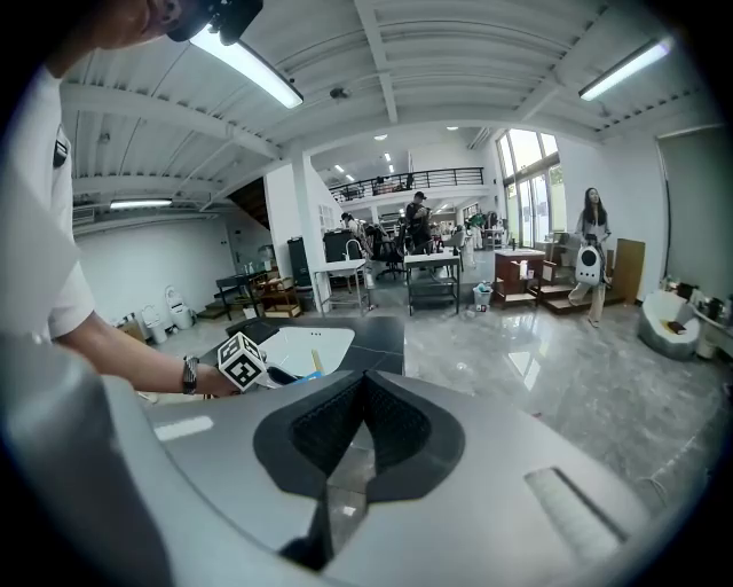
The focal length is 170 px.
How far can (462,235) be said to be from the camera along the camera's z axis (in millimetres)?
2759

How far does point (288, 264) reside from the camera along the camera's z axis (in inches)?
133.24

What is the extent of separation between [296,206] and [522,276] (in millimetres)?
4262

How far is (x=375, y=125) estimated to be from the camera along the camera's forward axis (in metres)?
1.942

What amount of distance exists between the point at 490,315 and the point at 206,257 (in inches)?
261.05

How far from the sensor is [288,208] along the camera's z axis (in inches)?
128.52

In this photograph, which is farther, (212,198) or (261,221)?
(261,221)

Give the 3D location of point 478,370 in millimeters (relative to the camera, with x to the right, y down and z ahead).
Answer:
(989, 735, 1271)

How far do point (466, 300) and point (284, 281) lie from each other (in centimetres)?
310.0

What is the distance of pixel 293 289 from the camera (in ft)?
9.679

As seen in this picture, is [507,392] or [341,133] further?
[341,133]

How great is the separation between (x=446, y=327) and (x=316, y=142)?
3.242 m

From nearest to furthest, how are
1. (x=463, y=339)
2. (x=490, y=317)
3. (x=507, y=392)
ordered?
(x=507, y=392)
(x=463, y=339)
(x=490, y=317)

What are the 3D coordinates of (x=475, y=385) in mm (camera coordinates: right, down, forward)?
(887, 792, 1137)

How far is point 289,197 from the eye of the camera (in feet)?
10.656

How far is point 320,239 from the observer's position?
9.283 ft

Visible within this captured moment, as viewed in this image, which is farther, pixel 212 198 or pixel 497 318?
pixel 212 198

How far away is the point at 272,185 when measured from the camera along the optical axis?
285.0 cm

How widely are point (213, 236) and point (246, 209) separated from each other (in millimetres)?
1543

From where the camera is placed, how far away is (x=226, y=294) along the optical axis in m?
4.332

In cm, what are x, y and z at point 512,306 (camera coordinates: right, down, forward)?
(215.4, 29.1, 207.6)

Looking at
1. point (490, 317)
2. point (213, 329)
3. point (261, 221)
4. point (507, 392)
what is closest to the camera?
point (507, 392)

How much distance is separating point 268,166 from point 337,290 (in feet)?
8.459
